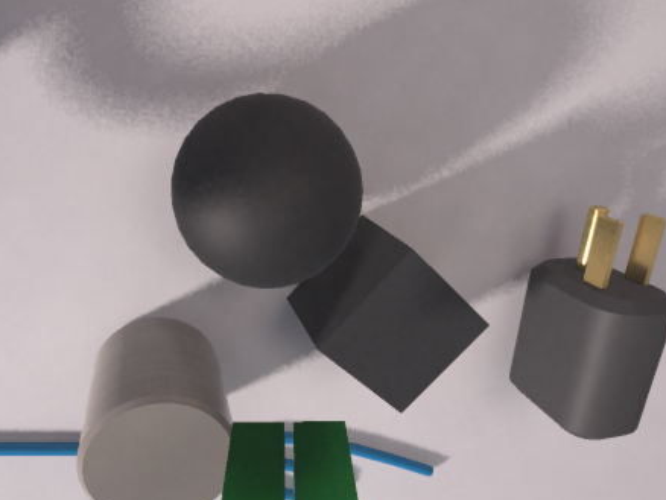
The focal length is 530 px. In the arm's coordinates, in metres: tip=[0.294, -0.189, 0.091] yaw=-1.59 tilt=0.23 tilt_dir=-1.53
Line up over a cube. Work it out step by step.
Cube: at (385, 316)
Where the gripper would land: (244, 324)
Offset right in the picture ≈ 0.027 m
Offset up in the picture ≈ 0.013 m
Picture right, in the arm's axes = (cos(yaw), sin(yaw)) = (cos(-1.59), sin(-1.59)) = (-0.019, -1.000)
Picture up, in the arm's axes = (-sin(yaw), cos(yaw)) = (1.000, -0.019)
Move = offset right × picture right + offset up × picture up = 0.027 × (-0.019, -1.000) + 0.013 × (1.000, -0.019) = (0.012, -0.027) m
Goal = tip + move = (0.294, -0.189) + (0.012, -0.027) = (0.306, -0.216) m
Length of the move = √(0.012² + (-0.027)²) = 0.030 m
Already lined up (within 0.02 m)? 0.030 ≥ 0.02, so no
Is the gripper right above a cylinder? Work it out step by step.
Cylinder: at (155, 423)
Where the gripper would land: (244, 324)
Offset right in the picture ≈ -0.024 m
Offset up in the picture ≈ 0.000 m
Picture right, in the arm's axes = (cos(yaw), sin(yaw)) = (cos(-1.59), sin(-1.59)) = (-0.019, -1.000)
Picture up, in the arm's axes = (-sin(yaw), cos(yaw)) = (1.000, -0.019)
Move = offset right × picture right + offset up × picture up = -0.024 × (-0.019, -1.000) + 0.000 × (1.000, -0.019) = (0.000, 0.024) m
Goal = tip + move = (0.294, -0.189) + (0.000, 0.024) = (0.294, -0.165) m
Length of the move = √(0.000² + 0.024²) = 0.024 m
Lined up (within 0.02 m)? 0.024 ≥ 0.02, so no
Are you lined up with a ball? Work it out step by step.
Ball: at (266, 190)
Where the gripper would land: (244, 324)
Offset right in the picture ≈ -0.001 m
Offset up in the picture ≈ 0.045 m
Picture right, in the arm's axes = (cos(yaw), sin(yaw)) = (cos(-1.59), sin(-1.59)) = (-0.019, -1.000)
Picture up, in the arm's axes = (-sin(yaw), cos(yaw)) = (1.000, -0.019)
Move = offset right × picture right + offset up × picture up = -0.001 × (-0.019, -1.000) + 0.045 × (1.000, -0.019) = (0.045, 0.000) m
Goal = tip + move = (0.294, -0.189) + (0.045, 0.000) = (0.339, -0.189) m
Length of the move = √(0.045² + 0.000²) = 0.045 m
Lined up (within 0.02 m)? 0.045 ≥ 0.02, so no
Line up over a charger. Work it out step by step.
Charger: at (595, 332)
Where the gripper would land: (244, 324)
Offset right in the picture ≈ 0.083 m
Offset up in the picture ≈ 0.003 m
Picture right, in the arm's axes = (cos(yaw), sin(yaw)) = (cos(-1.59), sin(-1.59)) = (-0.019, -1.000)
Picture up, in the arm's axes = (-sin(yaw), cos(yaw)) = (1.000, -0.019)
Move = offset right × picture right + offset up × picture up = 0.083 × (-0.019, -1.000) + 0.003 × (1.000, -0.019) = (0.001, -0.083) m
Goal = tip + move = (0.294, -0.189) + (0.001, -0.083) = (0.295, -0.272) m
Length of the move = √(0.001² + (-0.083)²) = 0.083 m
Already lined up (within 0.02 m)? 0.083 ≥ 0.02, so no
